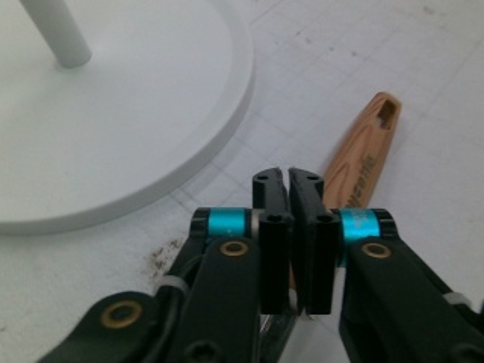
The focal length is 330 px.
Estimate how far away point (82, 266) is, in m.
0.140
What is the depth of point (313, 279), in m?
0.076
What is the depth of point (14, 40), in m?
0.199
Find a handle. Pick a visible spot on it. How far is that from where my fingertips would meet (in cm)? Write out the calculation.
Where the fingertips would meet: pixel (280, 203), depth: about 11.4 cm
Handle: pixel (366, 152), depth: about 14.6 cm
Ahead = object depth - fingertip depth = 14.6 - 11.4 = 3.2 cm
Right of the fingertips: about 4.1 cm
Down from the fingertips: about -2.1 cm
Total distance = sqrt(ahead^2 + right^2 + down^2) = sqrt(3.2^2 + 4.1^2 + (-2.1)^2) = 5.6 cm
